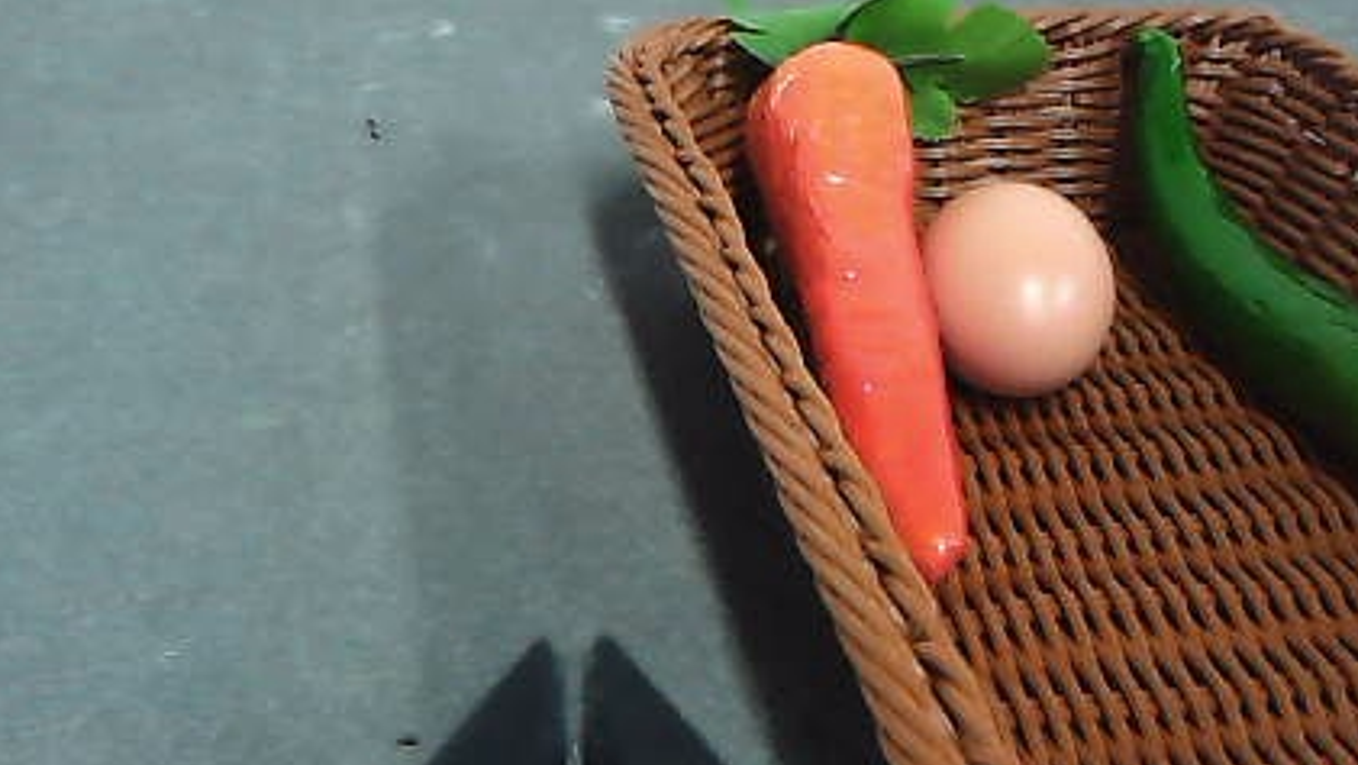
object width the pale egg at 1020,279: 0.04 m
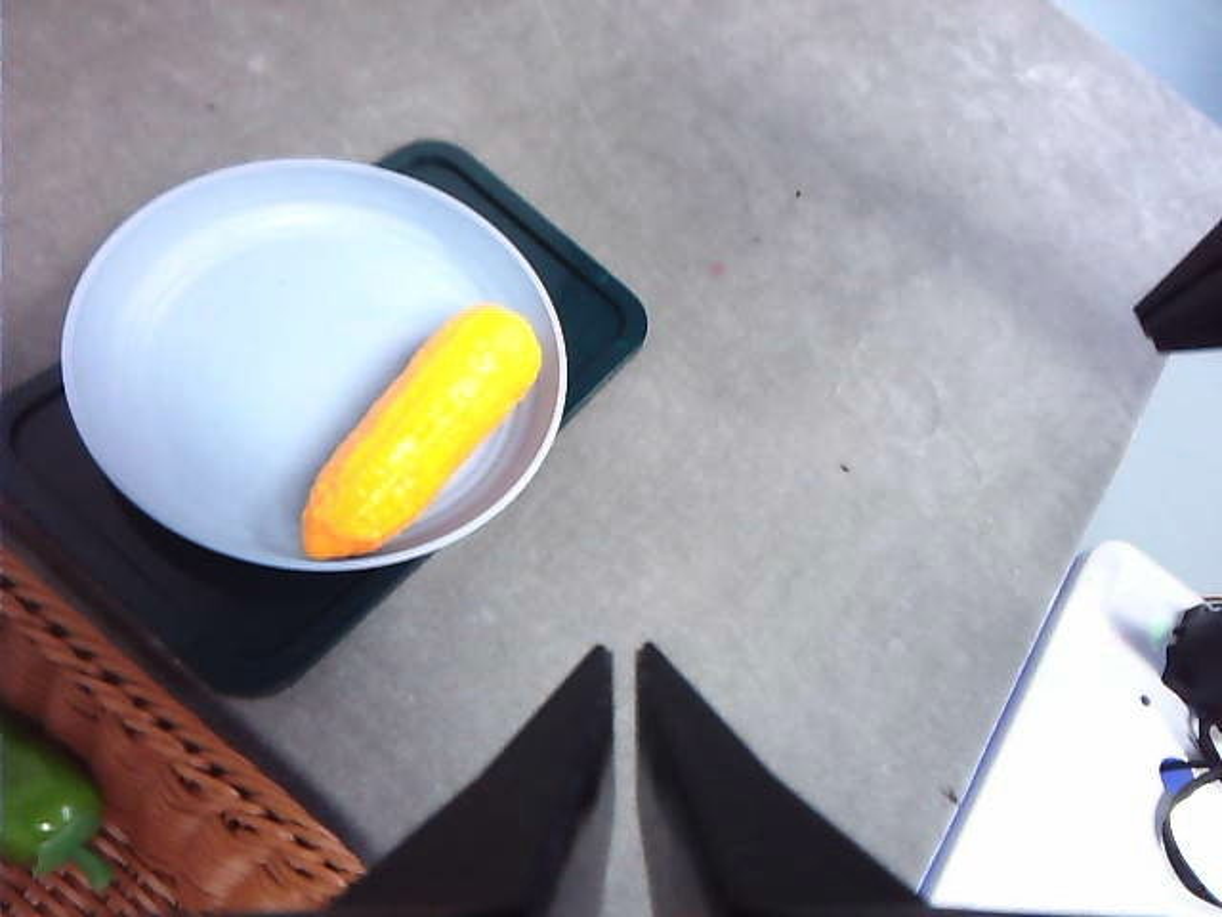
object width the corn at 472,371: 0.04 m
